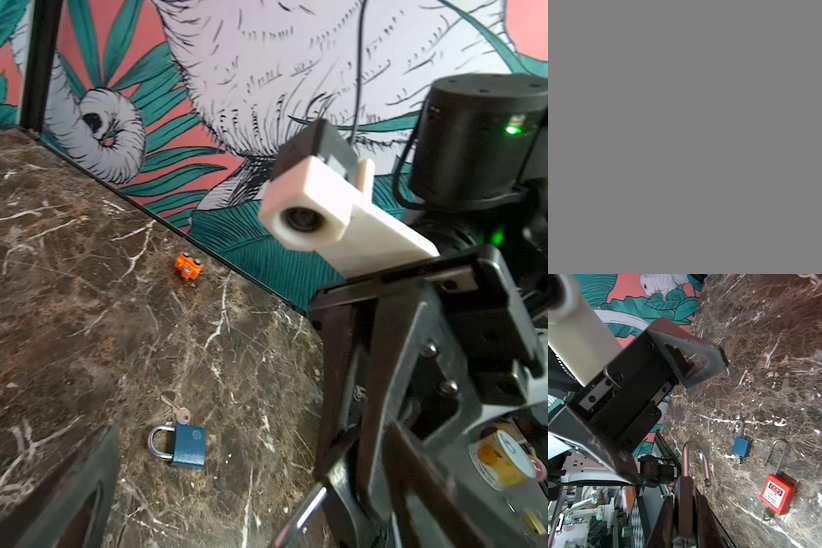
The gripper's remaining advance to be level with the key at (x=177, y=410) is 190 millimetres.
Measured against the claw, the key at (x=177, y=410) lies left.
